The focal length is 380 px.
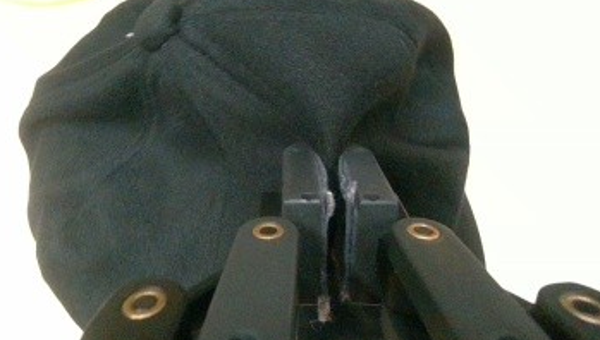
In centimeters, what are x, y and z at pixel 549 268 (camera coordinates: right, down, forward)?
(15.8, 6.2, 24.3)

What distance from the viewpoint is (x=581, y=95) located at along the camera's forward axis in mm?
270

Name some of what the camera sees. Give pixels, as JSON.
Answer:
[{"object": "black cap", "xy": [207, 122]}]

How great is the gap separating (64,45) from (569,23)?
36.0 centimetres

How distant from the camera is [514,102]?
0.862ft

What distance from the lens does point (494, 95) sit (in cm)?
26.2

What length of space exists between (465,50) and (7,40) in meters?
0.310

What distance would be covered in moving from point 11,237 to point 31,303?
4.0 cm

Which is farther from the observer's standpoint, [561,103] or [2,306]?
[561,103]

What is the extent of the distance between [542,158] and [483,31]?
0.324 ft

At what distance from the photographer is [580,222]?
0.826ft

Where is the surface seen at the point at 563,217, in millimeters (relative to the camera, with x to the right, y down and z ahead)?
(172, 31, 251)

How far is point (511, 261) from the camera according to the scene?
0.241 meters

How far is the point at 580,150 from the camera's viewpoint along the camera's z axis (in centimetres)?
26.2

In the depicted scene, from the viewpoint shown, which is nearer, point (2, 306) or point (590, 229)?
point (2, 306)

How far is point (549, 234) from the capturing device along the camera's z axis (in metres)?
0.248

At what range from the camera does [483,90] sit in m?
0.262
